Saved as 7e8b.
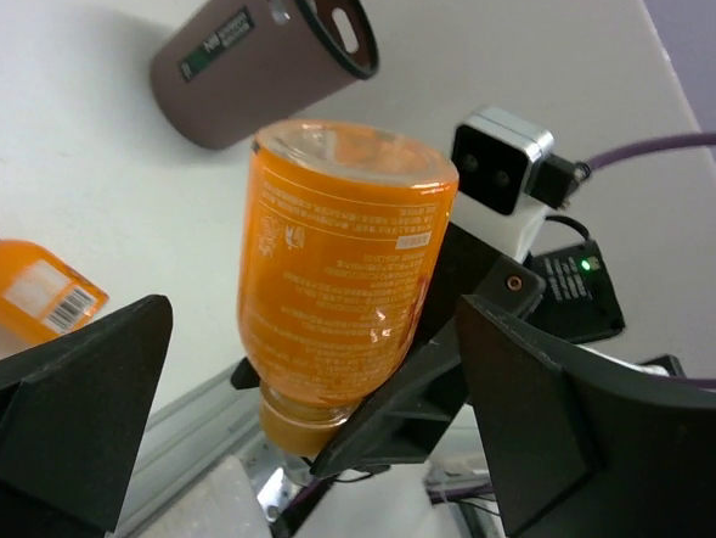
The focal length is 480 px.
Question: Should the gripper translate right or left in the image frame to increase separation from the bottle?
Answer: right

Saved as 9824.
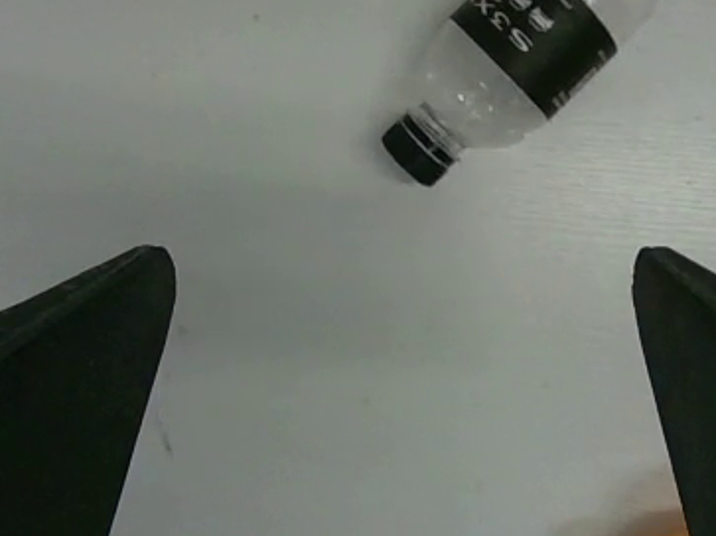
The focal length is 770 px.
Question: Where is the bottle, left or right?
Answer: right

